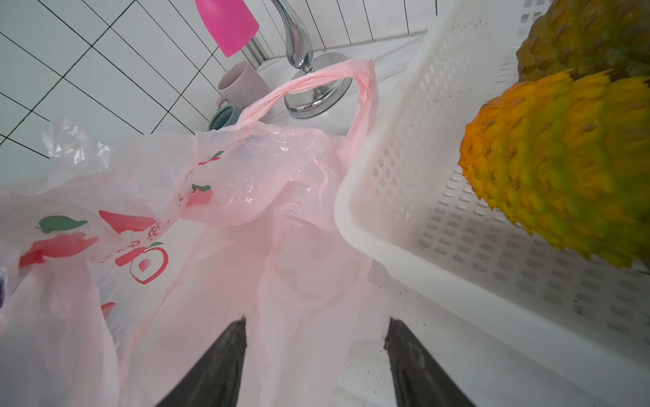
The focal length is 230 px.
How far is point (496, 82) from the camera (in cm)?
26.9
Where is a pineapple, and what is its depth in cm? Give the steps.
Location: (556, 144)
Opposite edges: (554, 74), (554, 246)
Apparent span = 246 - 74 = 172 px
Real span: about 10.1 cm
Distance = focal length * real span / apparent span = 230 * 10.1 / 172 = 13.5 cm
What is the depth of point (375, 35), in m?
0.472
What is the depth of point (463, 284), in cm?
12.0
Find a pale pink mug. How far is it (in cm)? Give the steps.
Location: (242, 88)
Opposite edges: (216, 108), (258, 73)
Apparent span = sqrt((258 - 216)^2 + (108 - 73)^2) = 55 px
Real span: about 11.7 cm
Distance = focal length * real span / apparent span = 230 * 11.7 / 55 = 48.9 cm
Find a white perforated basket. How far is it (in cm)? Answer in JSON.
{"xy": [565, 307], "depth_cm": 16.4}
